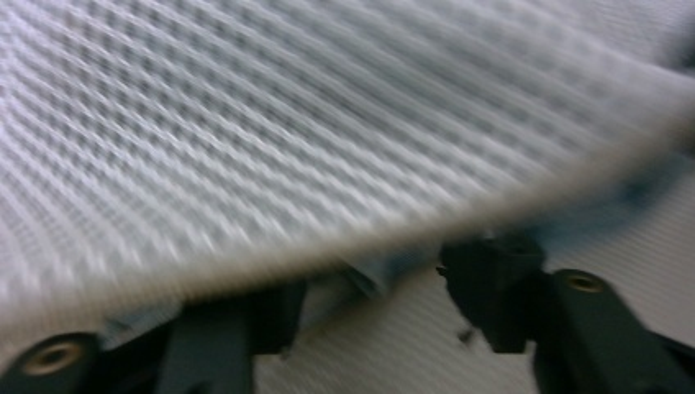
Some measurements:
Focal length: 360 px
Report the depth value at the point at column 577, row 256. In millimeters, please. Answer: 151 millimeters
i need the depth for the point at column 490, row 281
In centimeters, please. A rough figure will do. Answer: 7 centimeters
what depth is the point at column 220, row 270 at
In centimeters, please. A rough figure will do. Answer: 7 centimeters
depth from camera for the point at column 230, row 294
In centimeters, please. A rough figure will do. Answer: 7 centimeters
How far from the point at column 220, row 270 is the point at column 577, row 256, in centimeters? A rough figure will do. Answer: 15 centimeters
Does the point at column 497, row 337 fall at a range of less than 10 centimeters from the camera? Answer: yes
